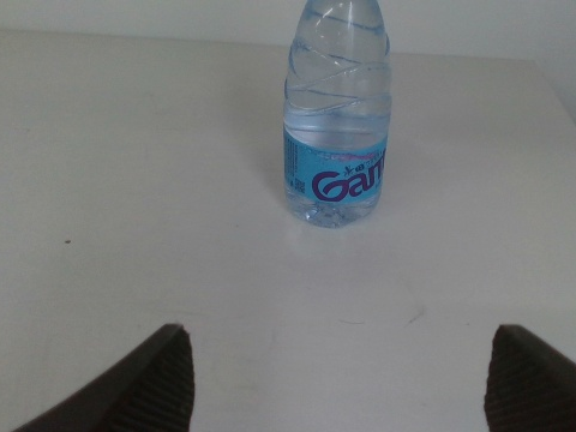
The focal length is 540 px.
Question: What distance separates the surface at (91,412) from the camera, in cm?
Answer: 8 cm

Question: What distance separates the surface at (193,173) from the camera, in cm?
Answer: 41 cm

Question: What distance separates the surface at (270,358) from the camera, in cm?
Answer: 27 cm

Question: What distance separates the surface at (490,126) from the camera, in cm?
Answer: 47 cm

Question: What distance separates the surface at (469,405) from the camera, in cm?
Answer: 25 cm

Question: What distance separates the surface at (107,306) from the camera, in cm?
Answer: 30 cm

